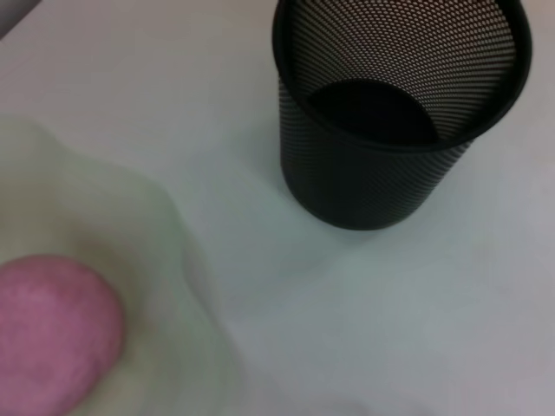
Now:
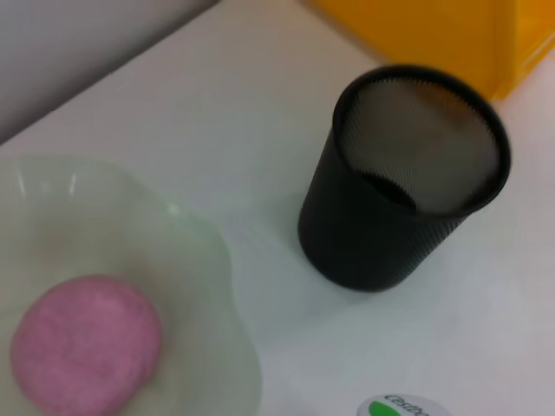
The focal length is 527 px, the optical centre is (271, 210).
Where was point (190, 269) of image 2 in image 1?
[141, 237]
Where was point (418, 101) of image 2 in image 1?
out of view
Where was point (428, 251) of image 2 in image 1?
[436, 180]
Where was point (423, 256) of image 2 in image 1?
[431, 186]
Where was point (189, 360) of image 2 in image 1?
[158, 338]
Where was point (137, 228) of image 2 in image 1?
[73, 195]
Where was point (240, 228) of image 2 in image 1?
[213, 171]
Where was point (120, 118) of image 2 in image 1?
[61, 54]
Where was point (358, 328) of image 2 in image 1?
[362, 275]
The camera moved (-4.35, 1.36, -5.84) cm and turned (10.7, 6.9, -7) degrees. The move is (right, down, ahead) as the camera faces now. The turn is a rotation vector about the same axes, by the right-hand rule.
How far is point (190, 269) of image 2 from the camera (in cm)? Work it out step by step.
Same point in image 1: (141, 237)
Lens distortion: small
Without the rotation = (141, 237) rotated by (-10.7, -6.9, 7) degrees = (58, 319)
Disparity in x = 58 − 190 = -132 px
Pixels from centre = 58 − 271 = -213 px
Depth = (focal length × move right − pixels from centre × move ahead) ÷ disparity = (527 × (-4.35) − (-213) × (-5.84)) ÷ (-132) = (-2292.45 − 1243.92) ÷ (-132) = -3536.37 ÷ (-132) = 26.8 cm
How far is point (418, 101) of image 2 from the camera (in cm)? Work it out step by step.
Same point in image 1: out of view, so can't triangulate
Estimated depth ≈ 27.3 cm
